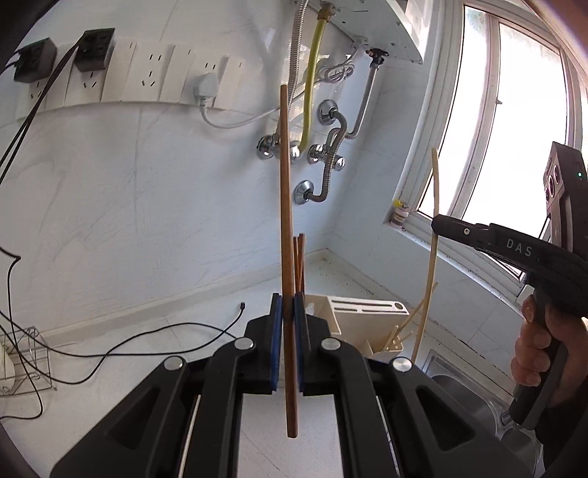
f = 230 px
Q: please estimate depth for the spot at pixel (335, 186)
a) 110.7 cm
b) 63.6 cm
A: b)
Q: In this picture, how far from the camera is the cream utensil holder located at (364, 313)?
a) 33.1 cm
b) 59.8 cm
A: a)
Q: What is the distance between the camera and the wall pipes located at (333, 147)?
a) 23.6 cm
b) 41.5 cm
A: b)
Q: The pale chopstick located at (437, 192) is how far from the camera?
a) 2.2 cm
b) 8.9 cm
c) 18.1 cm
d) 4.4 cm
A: c)
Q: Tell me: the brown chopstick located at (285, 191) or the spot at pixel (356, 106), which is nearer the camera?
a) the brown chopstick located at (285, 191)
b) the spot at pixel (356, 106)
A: a)
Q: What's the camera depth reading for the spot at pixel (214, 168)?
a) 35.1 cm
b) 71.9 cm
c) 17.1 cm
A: a)
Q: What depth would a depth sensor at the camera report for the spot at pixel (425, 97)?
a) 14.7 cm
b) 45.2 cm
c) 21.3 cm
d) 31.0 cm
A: b)
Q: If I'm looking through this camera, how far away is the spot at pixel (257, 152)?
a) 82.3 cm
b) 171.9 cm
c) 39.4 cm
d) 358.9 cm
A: c)
